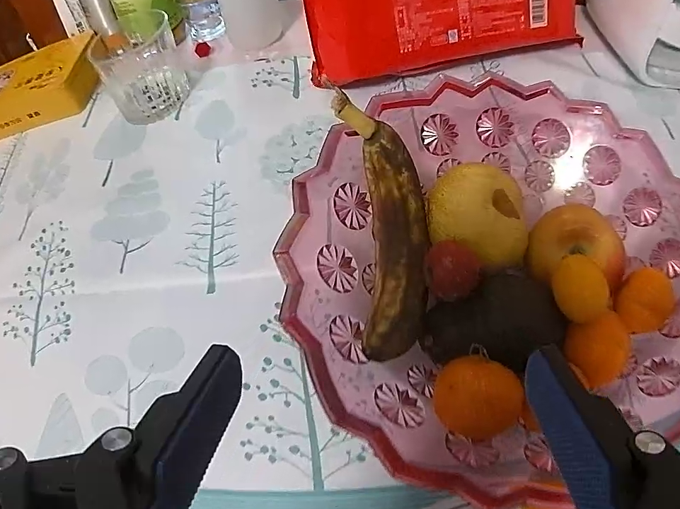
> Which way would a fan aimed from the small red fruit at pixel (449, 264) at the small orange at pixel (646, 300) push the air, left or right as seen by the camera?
right
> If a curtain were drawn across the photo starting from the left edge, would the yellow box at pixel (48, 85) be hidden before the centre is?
yes
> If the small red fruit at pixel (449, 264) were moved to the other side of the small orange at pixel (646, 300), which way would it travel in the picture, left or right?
right
